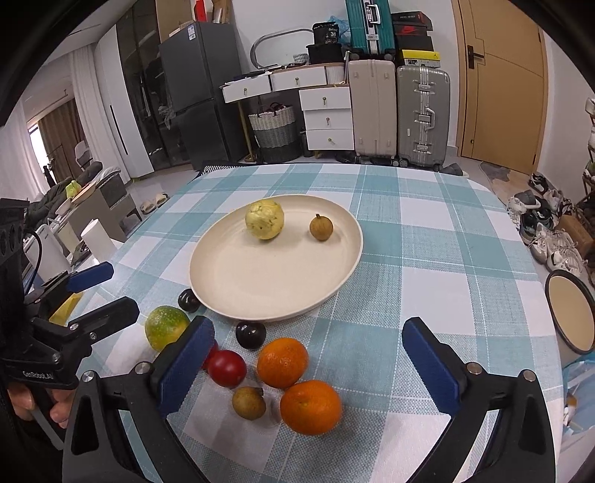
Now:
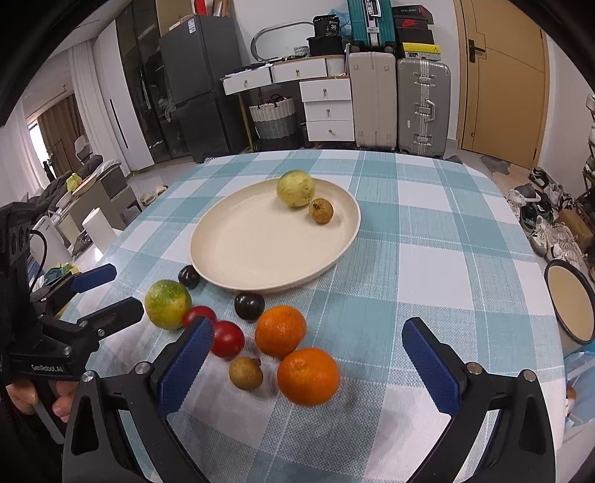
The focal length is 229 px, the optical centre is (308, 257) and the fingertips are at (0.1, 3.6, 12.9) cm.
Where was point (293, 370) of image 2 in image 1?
[296, 404]
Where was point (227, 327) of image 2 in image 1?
[228, 357]
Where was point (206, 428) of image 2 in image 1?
[210, 452]
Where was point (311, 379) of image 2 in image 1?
[314, 412]
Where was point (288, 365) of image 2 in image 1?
[291, 398]
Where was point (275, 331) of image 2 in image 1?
[278, 366]
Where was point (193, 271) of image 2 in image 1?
[193, 295]
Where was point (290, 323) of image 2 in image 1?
[293, 357]
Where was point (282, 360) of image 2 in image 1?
[284, 392]
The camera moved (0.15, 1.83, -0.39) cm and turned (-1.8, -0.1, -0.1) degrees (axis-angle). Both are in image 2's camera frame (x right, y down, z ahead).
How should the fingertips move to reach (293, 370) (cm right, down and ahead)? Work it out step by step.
In image 1: (296, 404)
Lens distortion: too large to triangulate
Depth by eye ≈ 12.9 cm
Right of the camera ≈ -0.9 cm
Down from the camera ≈ 7.1 cm
Offset = (right, down, depth) - fingertips = (-0.9, 7.1, 12.9) - (0.1, 3.6, 12.9) = (-1.0, 3.5, 0.0) cm
Is that point where the fingertips would close? no
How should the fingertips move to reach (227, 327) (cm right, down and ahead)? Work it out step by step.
In image 1: (228, 357)
Lens distortion: too large to triangulate
Depth by eye ≈ 16.2 cm
Right of the camera ≈ -6.2 cm
Down from the camera ≈ 5.4 cm
Offset = (right, down, depth) - fingertips = (-6.2, 5.4, 16.2) - (0.1, 3.6, 12.9) = (-6.3, 1.8, 3.3) cm
Is that point where the fingertips would close? no
